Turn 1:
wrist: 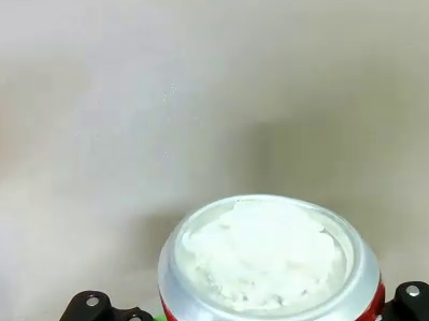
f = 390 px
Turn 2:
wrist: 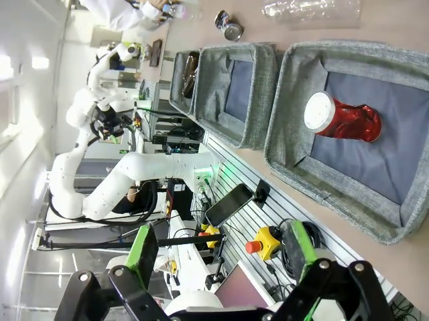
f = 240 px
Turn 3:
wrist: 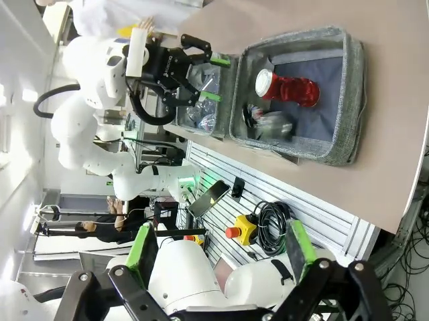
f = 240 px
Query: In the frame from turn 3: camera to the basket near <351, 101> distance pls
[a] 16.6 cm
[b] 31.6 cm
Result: b
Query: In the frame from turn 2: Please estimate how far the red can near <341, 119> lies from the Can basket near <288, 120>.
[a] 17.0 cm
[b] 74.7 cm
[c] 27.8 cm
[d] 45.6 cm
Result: a
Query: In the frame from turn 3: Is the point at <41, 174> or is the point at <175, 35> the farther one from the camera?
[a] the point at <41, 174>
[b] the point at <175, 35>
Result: a
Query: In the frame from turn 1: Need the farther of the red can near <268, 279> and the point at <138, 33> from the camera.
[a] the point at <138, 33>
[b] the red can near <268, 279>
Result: a
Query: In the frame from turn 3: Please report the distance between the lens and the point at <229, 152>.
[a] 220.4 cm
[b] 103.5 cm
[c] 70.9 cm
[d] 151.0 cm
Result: c
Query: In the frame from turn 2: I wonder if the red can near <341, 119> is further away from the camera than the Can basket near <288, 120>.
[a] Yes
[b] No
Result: b
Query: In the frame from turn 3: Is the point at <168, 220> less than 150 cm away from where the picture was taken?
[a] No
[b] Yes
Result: a
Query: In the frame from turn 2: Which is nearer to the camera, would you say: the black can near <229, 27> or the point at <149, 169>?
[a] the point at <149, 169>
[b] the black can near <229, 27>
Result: b
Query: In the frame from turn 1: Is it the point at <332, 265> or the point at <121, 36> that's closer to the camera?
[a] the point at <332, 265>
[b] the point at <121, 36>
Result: a
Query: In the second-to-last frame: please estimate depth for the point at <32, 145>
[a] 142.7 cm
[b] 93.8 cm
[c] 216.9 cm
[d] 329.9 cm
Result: d
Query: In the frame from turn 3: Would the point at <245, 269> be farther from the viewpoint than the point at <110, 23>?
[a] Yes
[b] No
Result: b
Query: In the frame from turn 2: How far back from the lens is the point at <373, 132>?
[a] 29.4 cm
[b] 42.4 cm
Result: a
